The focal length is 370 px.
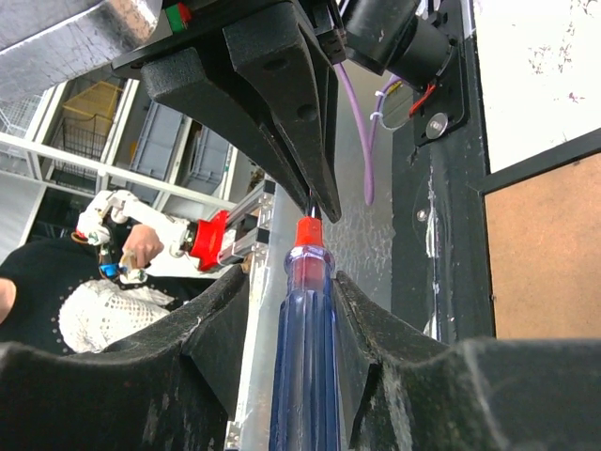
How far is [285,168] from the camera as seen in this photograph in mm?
169

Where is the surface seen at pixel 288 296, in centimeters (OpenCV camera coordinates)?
(-0.5, 2.5, 13.7)

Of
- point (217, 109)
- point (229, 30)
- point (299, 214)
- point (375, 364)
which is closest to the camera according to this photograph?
point (375, 364)

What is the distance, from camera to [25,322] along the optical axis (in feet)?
2.853

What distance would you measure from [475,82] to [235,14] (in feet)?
1.161

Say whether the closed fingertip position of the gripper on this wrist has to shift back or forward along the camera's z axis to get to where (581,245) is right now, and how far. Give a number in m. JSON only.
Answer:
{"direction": "forward", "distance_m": 0.095}

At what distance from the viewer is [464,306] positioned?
0.323 meters

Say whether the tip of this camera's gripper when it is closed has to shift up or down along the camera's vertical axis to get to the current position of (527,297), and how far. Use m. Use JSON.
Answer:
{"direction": "down", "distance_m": 0.031}

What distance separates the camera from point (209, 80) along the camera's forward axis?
0.114 meters

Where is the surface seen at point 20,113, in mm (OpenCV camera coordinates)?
(-1386, -563, 1778)

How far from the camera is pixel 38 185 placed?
2.090m

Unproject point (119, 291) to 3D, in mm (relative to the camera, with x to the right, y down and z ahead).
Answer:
(-509, 176, 1012)

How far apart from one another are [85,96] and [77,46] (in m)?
2.334

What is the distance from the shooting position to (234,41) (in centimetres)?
10.7

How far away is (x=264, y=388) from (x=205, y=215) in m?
1.699

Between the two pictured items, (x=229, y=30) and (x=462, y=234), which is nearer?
(x=229, y=30)

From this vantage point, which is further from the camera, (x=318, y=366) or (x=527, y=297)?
(x=527, y=297)

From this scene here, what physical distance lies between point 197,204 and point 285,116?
2.106 meters

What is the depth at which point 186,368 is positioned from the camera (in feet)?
0.238

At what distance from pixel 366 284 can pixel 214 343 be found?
0.373 metres

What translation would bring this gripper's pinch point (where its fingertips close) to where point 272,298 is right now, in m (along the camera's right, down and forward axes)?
(-0.052, 0.112, 0.541)

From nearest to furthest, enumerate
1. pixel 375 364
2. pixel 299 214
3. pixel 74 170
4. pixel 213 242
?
1. pixel 375 364
2. pixel 299 214
3. pixel 213 242
4. pixel 74 170

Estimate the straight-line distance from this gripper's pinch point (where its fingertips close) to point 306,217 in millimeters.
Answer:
31

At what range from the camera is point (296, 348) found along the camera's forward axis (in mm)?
119

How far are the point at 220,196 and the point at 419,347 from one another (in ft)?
7.082

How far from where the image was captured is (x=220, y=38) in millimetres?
112

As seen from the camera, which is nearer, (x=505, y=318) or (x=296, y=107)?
(x=296, y=107)
